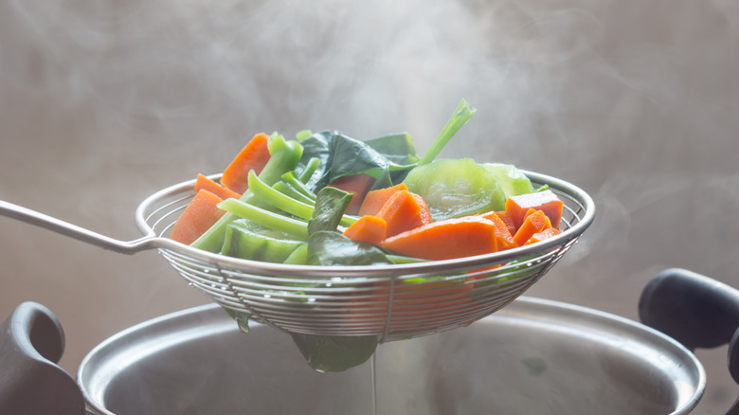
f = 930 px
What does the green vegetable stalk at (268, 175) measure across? 1.0 cm
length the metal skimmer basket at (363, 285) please 15.7 cm
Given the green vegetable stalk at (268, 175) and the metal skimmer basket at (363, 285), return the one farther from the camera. the green vegetable stalk
